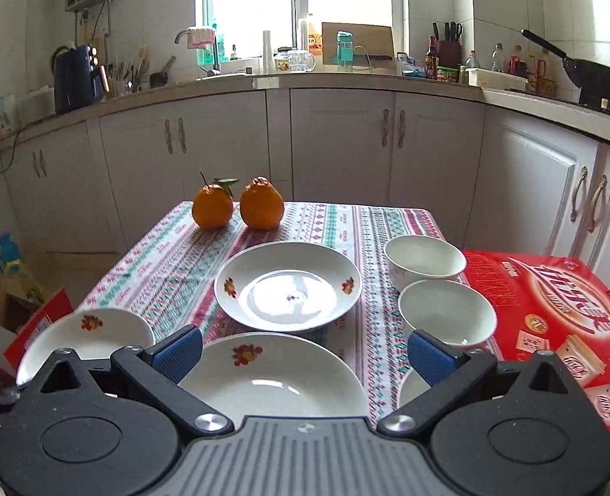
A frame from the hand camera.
Q: Looking at this photo, what's the depth of the surface at (428, 74)?
A) 0.63 m B) 1.32 m
A: B
Q: How long would a straight line from the surface at (428, 74) to the surface at (232, 170) be?
A) 0.48 m B) 1.04 m
A: B
Q: The surface at (232, 170) vs the surface at (382, 365), which is nearer the lens?
A) the surface at (382, 365) B) the surface at (232, 170)
A: A
Q: Which object, the surface at (416, 62) or the surface at (62, 310), has more distance to the camera?
A) the surface at (416, 62) B) the surface at (62, 310)
A: A
Q: Depth reading at the surface at (335, 189)?
A) 0.59 m B) 1.25 m
A: B
Q: Based on this photo, what's the distance between the surface at (335, 189) and the surface at (62, 310)?
A) 1.07 m B) 1.75 m
A: A
Q: Estimate the distance from the camera to the surface at (423, 17).
A) 0.82 m B) 2.95 m C) 1.92 m D) 1.25 m
A: D
Q: Tell me the distance between the surface at (416, 62) and the surface at (423, 17).
A) 0.83 m B) 0.48 m C) 0.28 m
A: C
